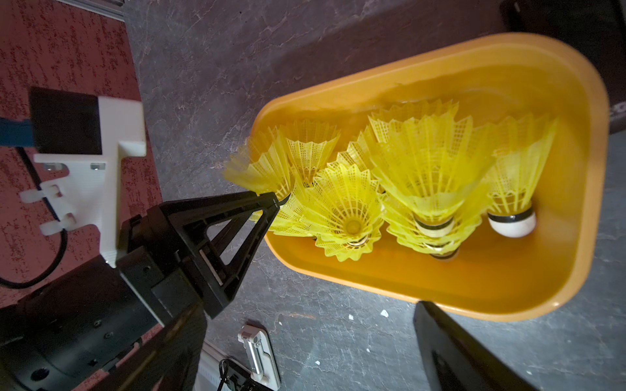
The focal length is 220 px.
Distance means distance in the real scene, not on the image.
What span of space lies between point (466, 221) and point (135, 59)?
0.618 m

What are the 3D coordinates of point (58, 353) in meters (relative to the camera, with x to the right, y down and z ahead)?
(-0.127, 0.077, 0.111)

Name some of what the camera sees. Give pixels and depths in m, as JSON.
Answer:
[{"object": "blurred shuttlecock", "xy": [258, 169], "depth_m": 0.204}]

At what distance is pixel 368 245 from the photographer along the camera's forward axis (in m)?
0.174

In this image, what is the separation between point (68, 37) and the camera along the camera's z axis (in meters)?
0.425

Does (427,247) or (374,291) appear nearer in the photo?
(427,247)

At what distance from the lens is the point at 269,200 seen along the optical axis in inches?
7.33

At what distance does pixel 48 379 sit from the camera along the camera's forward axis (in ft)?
0.359

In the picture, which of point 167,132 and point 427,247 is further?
point 167,132

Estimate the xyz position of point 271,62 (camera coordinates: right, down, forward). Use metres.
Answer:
(-0.046, -0.150, 0.274)

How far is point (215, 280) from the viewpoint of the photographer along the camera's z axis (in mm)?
142

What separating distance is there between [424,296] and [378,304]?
0.347 ft

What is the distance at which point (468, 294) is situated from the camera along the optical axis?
0.166 meters

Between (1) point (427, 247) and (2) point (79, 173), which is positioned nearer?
(2) point (79, 173)

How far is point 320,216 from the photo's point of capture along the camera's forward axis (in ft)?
0.638

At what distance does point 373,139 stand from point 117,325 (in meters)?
0.207

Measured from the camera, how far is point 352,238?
174 millimetres

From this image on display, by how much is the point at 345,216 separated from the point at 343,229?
0.039ft
